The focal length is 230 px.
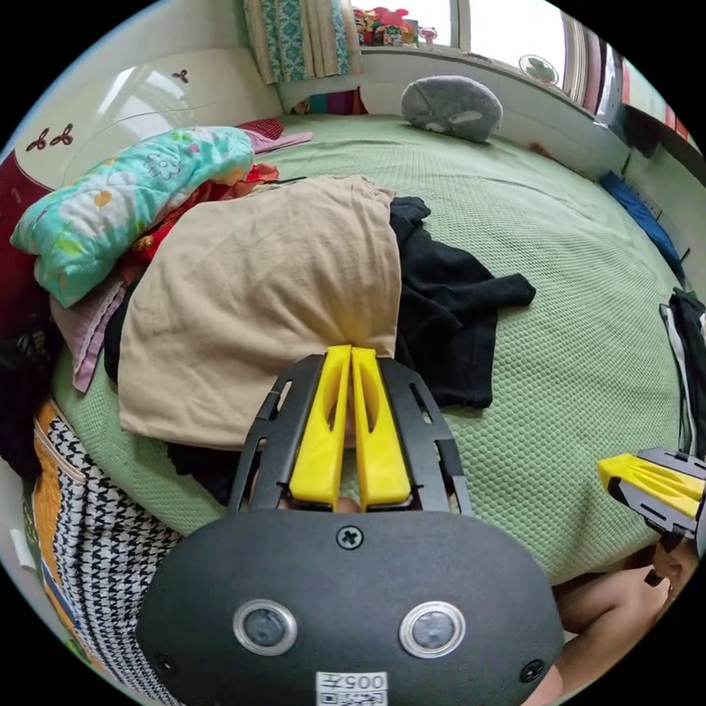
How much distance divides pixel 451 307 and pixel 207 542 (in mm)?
221

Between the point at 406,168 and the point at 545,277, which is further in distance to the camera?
the point at 406,168

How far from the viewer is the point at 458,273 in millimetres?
218

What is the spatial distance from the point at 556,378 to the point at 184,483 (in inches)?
15.03

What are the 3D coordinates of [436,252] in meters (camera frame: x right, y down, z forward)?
(0.089, -0.108, 0.222)

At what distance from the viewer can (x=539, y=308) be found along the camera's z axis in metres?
0.205

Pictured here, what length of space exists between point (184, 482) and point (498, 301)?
1.180ft

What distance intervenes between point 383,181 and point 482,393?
39.8 centimetres

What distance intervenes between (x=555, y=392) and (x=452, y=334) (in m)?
0.126

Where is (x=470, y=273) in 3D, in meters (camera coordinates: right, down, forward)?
(0.126, -0.087, 0.219)

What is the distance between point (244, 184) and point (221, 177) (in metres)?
0.051

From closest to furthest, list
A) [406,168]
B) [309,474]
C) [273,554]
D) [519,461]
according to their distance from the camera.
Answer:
[273,554] → [309,474] → [519,461] → [406,168]

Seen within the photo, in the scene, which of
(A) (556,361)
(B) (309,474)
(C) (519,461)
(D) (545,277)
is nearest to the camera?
(B) (309,474)

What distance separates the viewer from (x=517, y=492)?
14.2 cm

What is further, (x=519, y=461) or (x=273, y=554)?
(x=519, y=461)

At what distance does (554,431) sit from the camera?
154 mm

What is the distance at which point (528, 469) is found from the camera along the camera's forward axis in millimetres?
147

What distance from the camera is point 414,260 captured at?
20.9cm

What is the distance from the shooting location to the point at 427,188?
1.087ft

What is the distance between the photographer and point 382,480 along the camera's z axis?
64mm

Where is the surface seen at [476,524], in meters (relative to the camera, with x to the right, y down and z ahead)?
(0.033, 0.045, 0.044)

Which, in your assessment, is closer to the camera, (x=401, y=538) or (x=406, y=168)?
(x=401, y=538)

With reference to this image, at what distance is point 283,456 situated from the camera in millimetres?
69
